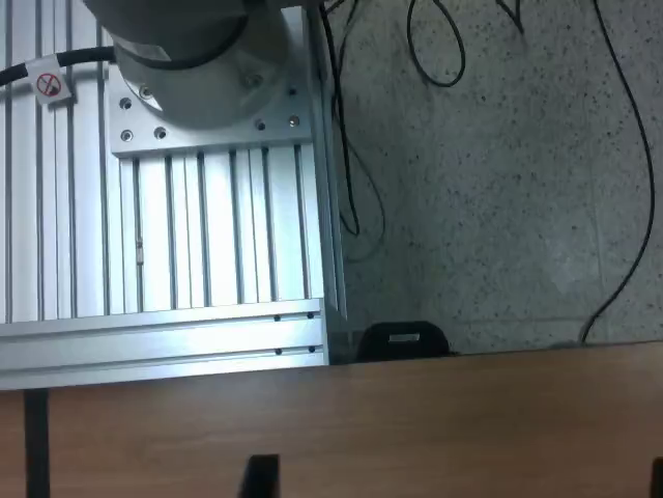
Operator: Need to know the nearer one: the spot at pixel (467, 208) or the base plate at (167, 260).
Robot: That's the base plate at (167, 260).
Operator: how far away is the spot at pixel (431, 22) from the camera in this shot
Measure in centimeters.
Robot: Roughly 142.7 cm.
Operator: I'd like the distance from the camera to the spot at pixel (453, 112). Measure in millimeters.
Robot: Estimated at 1396 mm.
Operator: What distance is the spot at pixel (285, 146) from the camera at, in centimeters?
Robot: It's roughly 58.0 cm from the lens.
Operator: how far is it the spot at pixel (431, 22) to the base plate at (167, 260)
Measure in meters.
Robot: Close to 1.071 m.
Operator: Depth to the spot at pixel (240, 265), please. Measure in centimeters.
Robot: Approximately 56.8 cm.
